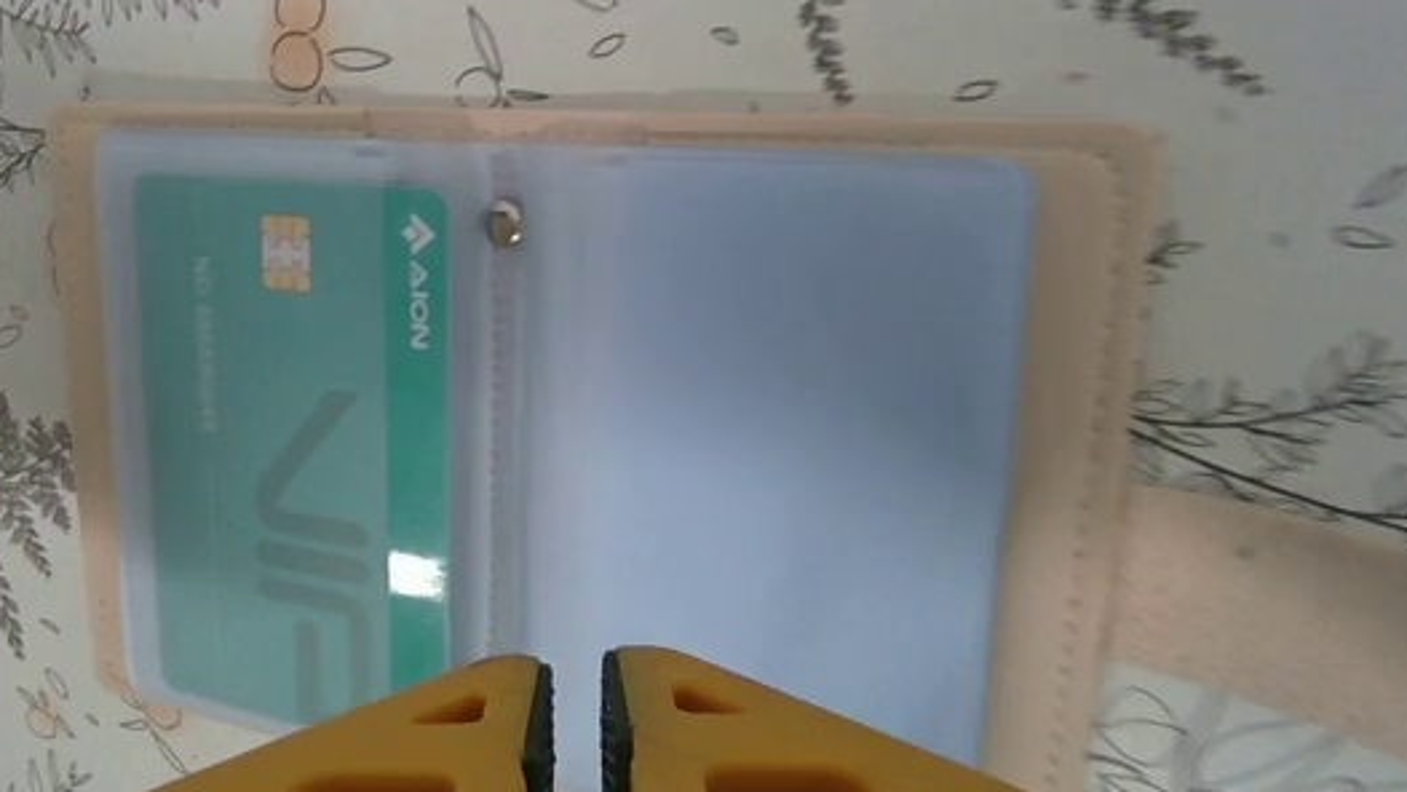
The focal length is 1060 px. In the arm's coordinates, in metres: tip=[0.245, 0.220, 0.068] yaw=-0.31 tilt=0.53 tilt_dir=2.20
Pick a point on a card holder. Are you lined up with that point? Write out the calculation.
Card holder: pixel (785, 429)
Going straight down, the gripper lands at: (751, 515)
Offset right in the image: about 0.005 m
Offset up in the image: about 0.012 m
Image right, in the arm's axes = (cos(yaw), sin(yaw)) = (cos(-0.31), sin(-0.31)) = (0.952, -0.305)
Image up, in the arm's axes = (-sin(yaw), cos(yaw)) = (0.305, 0.952)
Move = offset right * image right + offset up * image up = 0.005 * (0.952, -0.305) + 0.012 * (0.305, 0.952) = (0.008, 0.010) m
Goal = tip + move = (0.245, 0.220) + (0.008, 0.010) = (0.253, 0.230) m
Distance to move = sqrt(0.008^2 + 0.010^2) = 0.013 m
Lined up (within 0.02 m)? 0.013 < 0.02, so yes
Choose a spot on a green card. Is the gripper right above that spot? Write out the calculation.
Green card: pixel (292, 453)
Going straight down, the gripper lands at: (751, 515)
Offset right in the image: about -0.076 m
Offset up in the image: about 0.000 m
Image right, in the arm's axes = (cos(yaw), sin(yaw)) = (cos(-0.31), sin(-0.31)) = (0.952, -0.305)
Image up, in the arm's axes = (-sin(yaw), cos(yaw)) = (0.305, 0.952)
Move = offset right * image right + offset up * image up = -0.076 * (0.952, -0.305) + 0.000 * (0.305, 0.952) = (-0.072, 0.023) m
Goal = tip + move = (0.245, 0.220) + (-0.072, 0.023) = (0.173, 0.243) m
Distance to move = sqrt((-0.072)^2 + 0.023^2) = 0.076 m
Lined up (within 0.02 m)? 0.076 >= 0.02, so no
